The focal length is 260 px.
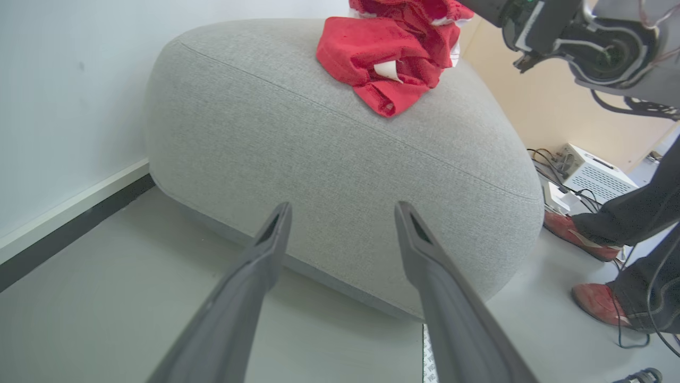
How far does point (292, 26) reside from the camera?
39.3 cm

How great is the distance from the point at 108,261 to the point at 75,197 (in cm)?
10.5

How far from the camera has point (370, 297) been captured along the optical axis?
0.39 meters

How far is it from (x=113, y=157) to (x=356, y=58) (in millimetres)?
403

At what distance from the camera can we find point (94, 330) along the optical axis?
0.31m

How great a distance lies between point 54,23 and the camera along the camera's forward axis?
258 mm

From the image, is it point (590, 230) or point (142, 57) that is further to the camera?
point (590, 230)

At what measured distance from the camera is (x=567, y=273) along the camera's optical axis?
0.72 m

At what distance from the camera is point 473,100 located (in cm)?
39.1

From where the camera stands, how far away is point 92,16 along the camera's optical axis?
29.1 centimetres

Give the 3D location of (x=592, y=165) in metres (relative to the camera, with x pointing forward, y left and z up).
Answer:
(1.115, -1.124, 0.082)

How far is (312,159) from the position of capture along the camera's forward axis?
0.29 m

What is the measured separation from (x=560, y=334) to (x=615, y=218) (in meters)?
0.45

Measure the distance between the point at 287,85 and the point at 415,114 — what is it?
152 mm

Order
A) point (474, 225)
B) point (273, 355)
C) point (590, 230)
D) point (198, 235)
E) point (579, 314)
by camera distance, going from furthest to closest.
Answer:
point (590, 230) > point (579, 314) > point (198, 235) > point (273, 355) > point (474, 225)

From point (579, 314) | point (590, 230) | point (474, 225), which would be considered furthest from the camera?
point (590, 230)

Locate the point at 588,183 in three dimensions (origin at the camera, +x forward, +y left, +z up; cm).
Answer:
(114.3, -113.6, 0.4)

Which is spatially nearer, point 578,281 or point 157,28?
point 157,28

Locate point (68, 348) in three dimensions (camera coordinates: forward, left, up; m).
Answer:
(0.290, 0.322, -0.196)

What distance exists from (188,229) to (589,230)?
1120 millimetres

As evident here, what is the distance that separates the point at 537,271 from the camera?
2.272 ft

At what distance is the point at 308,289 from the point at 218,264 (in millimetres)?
157

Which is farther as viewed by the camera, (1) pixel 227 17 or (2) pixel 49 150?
(1) pixel 227 17
